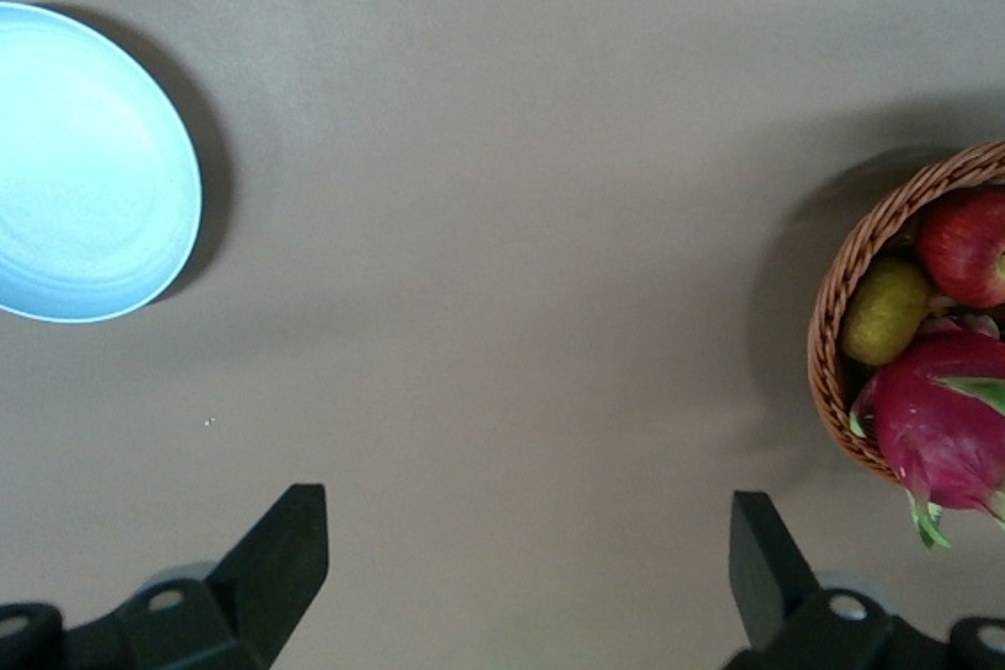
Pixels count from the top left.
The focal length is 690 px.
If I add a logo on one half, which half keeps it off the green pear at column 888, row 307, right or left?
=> left
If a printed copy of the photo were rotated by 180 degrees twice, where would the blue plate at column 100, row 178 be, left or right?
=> left
